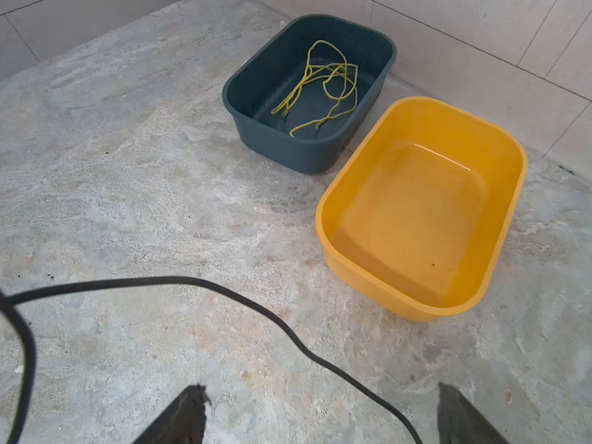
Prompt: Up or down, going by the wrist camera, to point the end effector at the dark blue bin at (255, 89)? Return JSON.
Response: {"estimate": "up"}

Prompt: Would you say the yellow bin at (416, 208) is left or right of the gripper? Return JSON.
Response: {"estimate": "right"}

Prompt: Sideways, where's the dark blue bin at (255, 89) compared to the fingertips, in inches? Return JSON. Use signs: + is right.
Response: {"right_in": -3.3}

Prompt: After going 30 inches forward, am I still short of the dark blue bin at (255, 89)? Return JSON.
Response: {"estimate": false}

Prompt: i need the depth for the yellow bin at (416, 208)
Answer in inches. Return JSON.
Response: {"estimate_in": 14.5}

